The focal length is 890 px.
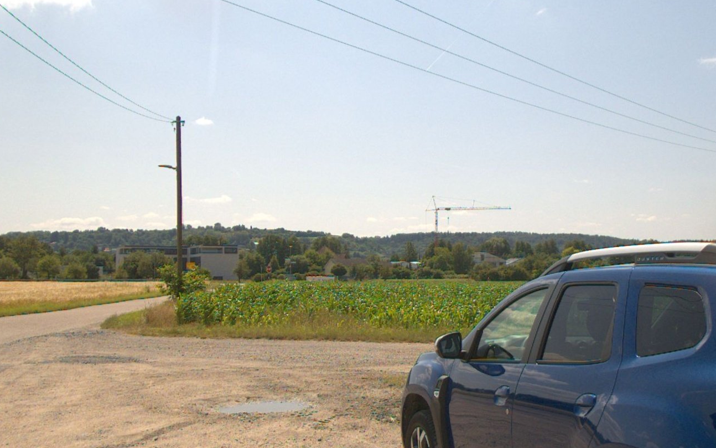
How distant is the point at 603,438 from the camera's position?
12.8ft

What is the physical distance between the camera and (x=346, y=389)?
12.4m

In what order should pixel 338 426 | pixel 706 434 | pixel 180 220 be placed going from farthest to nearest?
pixel 180 220
pixel 338 426
pixel 706 434

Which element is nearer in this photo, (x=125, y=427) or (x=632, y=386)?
(x=632, y=386)

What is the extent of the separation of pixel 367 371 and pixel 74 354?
6583mm

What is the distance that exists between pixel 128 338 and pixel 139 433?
13305mm

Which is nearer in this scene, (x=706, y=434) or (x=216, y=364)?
(x=706, y=434)

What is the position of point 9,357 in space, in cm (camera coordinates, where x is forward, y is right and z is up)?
(1690, -646, -237)

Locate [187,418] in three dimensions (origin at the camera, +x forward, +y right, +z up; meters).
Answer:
(9.91, -1.88, -2.04)

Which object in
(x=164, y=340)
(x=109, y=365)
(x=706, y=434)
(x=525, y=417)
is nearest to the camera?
(x=706, y=434)

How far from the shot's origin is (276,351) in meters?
18.0

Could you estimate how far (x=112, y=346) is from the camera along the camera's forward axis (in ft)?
63.2

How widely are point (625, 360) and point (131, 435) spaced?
20.8ft

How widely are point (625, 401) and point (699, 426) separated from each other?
479 mm

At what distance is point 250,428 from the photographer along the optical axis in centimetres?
926

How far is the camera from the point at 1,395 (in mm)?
11682

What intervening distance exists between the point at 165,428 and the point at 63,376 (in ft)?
17.2

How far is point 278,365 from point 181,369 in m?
1.66

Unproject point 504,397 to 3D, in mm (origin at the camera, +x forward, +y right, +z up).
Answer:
(5040, 836, -944)

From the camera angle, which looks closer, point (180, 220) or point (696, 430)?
point (696, 430)

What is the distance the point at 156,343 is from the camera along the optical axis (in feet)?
66.1

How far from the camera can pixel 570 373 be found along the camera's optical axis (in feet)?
14.0

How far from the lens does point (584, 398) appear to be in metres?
4.07
